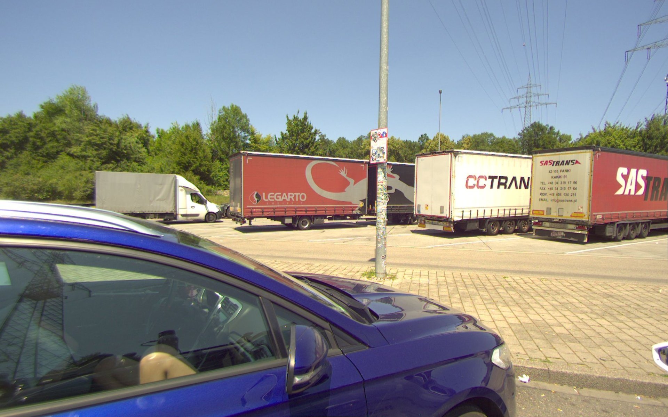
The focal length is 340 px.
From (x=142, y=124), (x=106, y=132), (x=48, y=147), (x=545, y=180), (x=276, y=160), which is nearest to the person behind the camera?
(x=545, y=180)

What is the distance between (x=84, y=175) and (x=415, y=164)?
27731 millimetres

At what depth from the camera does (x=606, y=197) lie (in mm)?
15051

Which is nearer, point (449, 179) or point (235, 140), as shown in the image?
point (449, 179)

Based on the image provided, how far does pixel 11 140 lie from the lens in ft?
122

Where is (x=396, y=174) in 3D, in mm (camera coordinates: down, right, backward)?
(-2297, 3870, -22280)

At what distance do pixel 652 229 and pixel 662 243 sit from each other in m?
6.95

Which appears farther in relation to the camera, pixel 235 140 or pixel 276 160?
pixel 235 140

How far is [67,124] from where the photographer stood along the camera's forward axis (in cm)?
4054

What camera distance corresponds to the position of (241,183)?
17273 mm

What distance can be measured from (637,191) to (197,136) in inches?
1672

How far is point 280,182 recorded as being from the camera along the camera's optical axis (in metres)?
18.3

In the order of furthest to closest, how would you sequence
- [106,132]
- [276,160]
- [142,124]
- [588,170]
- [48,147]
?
[142,124] > [48,147] > [106,132] > [276,160] > [588,170]

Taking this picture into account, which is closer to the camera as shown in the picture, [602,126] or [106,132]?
[106,132]

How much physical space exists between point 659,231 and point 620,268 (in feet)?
48.9

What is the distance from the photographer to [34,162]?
121 feet

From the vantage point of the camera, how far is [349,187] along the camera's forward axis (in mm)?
20602

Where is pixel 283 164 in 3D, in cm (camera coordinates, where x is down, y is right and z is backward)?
(-238, -286, -1834)

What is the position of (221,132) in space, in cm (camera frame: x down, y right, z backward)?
(-918, -1404, -4177)

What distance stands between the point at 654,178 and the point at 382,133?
19078mm

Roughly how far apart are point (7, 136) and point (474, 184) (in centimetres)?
4695

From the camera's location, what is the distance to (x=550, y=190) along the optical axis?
15.5m

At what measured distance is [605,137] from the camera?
37.2 meters
